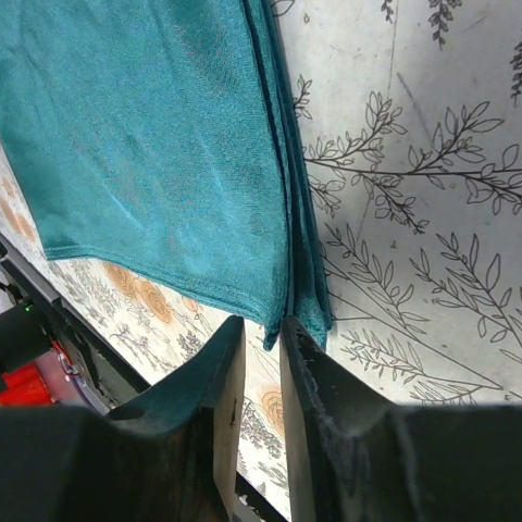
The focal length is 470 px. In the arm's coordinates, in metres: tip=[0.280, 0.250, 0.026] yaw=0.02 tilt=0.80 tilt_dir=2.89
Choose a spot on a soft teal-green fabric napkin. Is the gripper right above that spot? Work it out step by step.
Soft teal-green fabric napkin: pixel (133, 87)
Where the gripper would land: (291, 302)
Offset right in the picture ≈ -0.085 m
Offset up in the picture ≈ 0.051 m
Picture right, in the arm's axes = (cos(yaw), sin(yaw)) = (cos(0.02), sin(0.02)) = (1.000, 0.020)
Picture up, in the arm's axes = (-sin(yaw), cos(yaw)) = (-0.020, 1.000)
Move = offset right · picture right + offset up · picture up = -0.085 · (1.000, 0.020) + 0.051 · (-0.020, 1.000) = (-0.086, 0.049) m
Target = tip + move = (0.280, 0.250) + (-0.086, 0.049) = (0.194, 0.299) m
Length of the move = √((-0.086)² + 0.049²) = 0.099 m
Lined up (within 0.02 m)? 0.099 ≥ 0.02, so no
